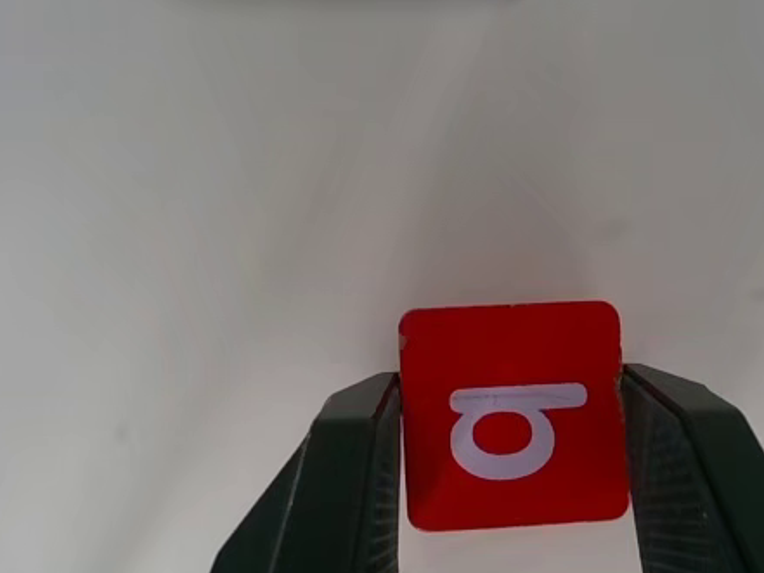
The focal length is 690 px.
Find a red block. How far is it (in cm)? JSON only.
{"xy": [511, 405], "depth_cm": 9.8}
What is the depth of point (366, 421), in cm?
7.6
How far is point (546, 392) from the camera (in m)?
0.098
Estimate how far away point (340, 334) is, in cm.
11.3
